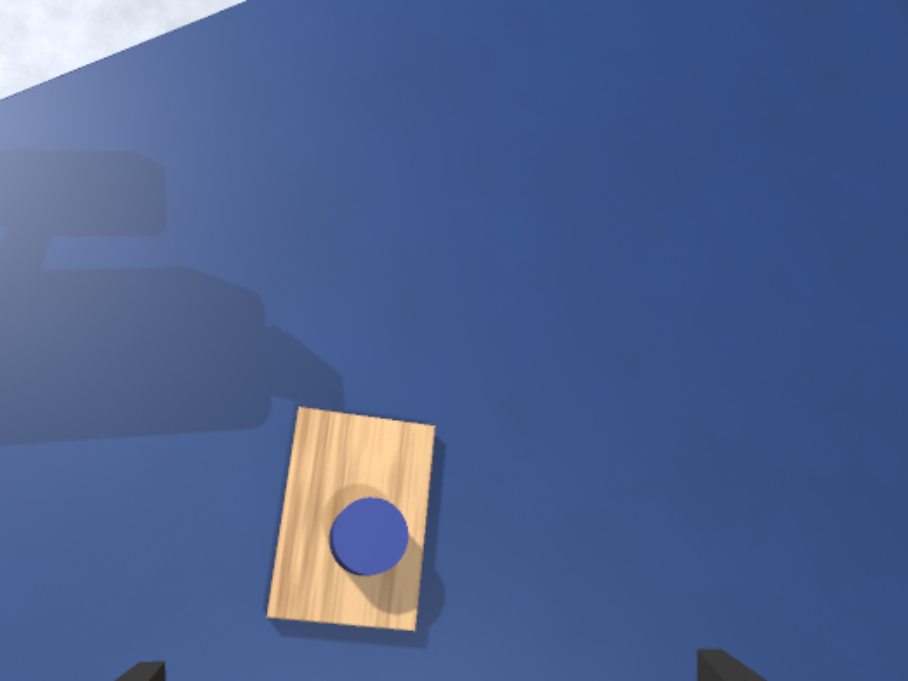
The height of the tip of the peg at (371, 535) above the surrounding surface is 0.017 metres.
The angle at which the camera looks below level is 68 deg.
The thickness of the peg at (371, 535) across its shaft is 0.029 metres.
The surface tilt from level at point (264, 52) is 0 deg.
